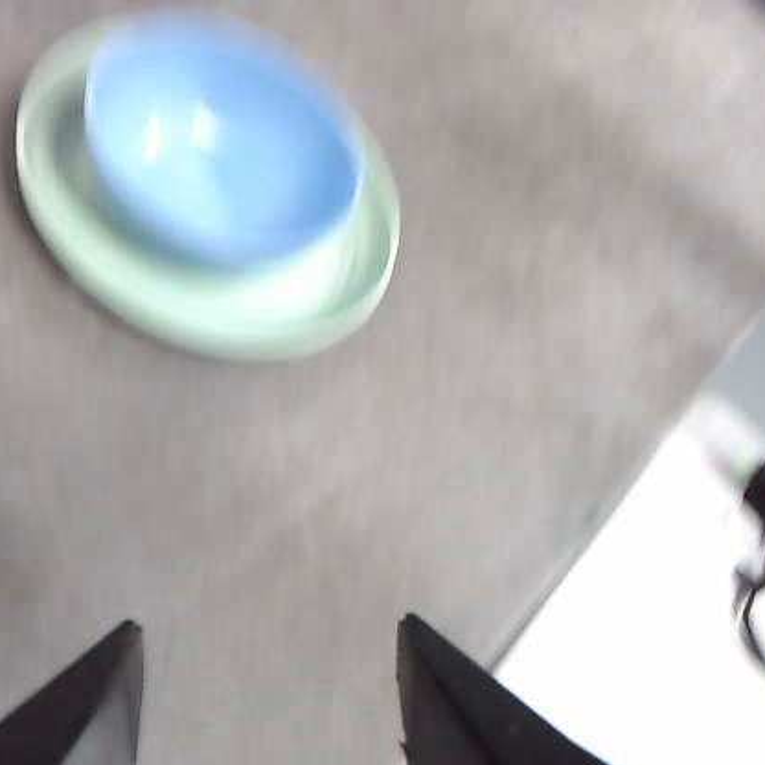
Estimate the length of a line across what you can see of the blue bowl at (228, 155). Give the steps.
Physical span ≈ 13.5 cm
Edge pixels: (112, 37), (314, 240)
Span in the image = √((314 − 112)² + (240 − 37)²) = 286 px
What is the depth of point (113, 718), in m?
0.10
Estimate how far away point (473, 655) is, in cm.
39.1
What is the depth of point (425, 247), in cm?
49.4
